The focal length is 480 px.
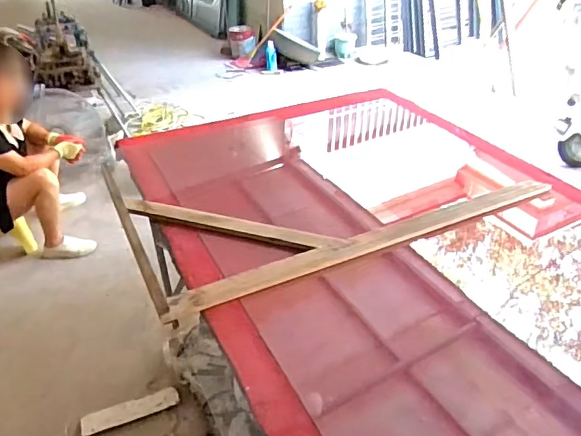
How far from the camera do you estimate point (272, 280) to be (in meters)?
1.128

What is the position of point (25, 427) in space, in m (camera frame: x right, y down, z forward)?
(-0.906, 0.716, 1.656)

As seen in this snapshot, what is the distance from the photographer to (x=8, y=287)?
229.7 cm

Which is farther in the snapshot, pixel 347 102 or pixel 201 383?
pixel 347 102

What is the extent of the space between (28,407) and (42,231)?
1002 millimetres

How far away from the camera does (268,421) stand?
85.4cm

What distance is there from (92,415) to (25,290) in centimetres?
89.7

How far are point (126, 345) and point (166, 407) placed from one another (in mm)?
339

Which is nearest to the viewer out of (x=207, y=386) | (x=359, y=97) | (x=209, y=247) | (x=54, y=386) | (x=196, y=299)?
(x=196, y=299)

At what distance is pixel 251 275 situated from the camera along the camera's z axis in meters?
1.117

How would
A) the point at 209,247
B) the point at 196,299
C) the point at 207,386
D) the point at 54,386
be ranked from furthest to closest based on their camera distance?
the point at 54,386
the point at 207,386
the point at 209,247
the point at 196,299

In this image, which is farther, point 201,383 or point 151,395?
point 151,395

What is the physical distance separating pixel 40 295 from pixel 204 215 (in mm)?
1425

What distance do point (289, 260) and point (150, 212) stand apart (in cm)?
45.2

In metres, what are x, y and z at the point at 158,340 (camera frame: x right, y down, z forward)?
(-0.537, 0.500, 1.980)

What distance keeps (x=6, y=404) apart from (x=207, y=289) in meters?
1.113

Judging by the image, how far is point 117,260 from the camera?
8.233 feet

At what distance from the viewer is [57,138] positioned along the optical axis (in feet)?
8.313

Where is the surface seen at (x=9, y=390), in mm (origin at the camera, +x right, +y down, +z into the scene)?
(-997, 611, 1720)

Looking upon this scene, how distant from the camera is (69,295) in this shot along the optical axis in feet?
7.701

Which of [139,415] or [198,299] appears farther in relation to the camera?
[139,415]

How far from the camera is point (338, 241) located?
126.9 cm

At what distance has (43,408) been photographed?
170.1cm
